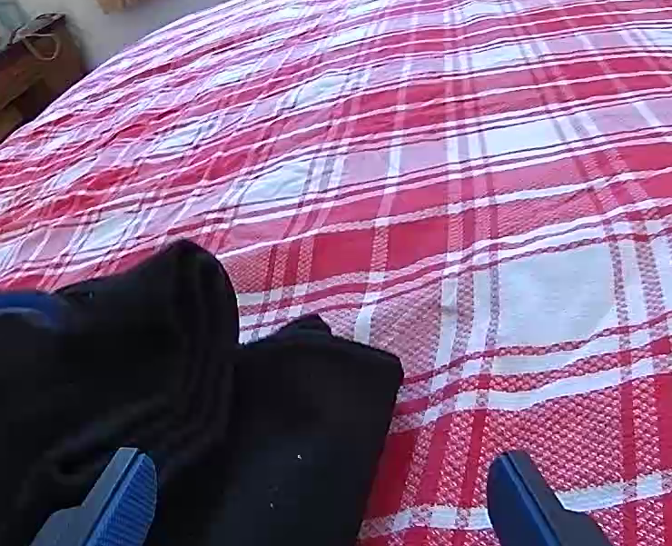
Operator: Am I right that the surface at 495,34 is closer to the camera than the surface at 527,251, or not? Return a boolean.
Robot: False
Operator: How far into the scene is the surface at 339,133, counting from the camera, in cm? Reply in plain English.
Robot: About 41.5 centimetres from the camera.
Operator: What's the range from the camera to the surface at 489,33, in cm? Reply in plain English.
Robot: The camera is 50.0 centimetres from the surface at 489,33.
Operator: So how far away from us is the surface at 671,529 in this picture, in cm? Reply in plain English.
Robot: Somewhere near 10.7 centimetres.
Operator: depth check: the surface at 350,397 vs the surface at 654,201, which is farther
Reply in plain English.
Robot: My answer is the surface at 654,201.
Operator: I need the actual distance from the surface at 671,529 to the surface at 527,251, not the on-screen one. (in cm) Reply in plain English.
Robot: Approximately 13.0 centimetres.
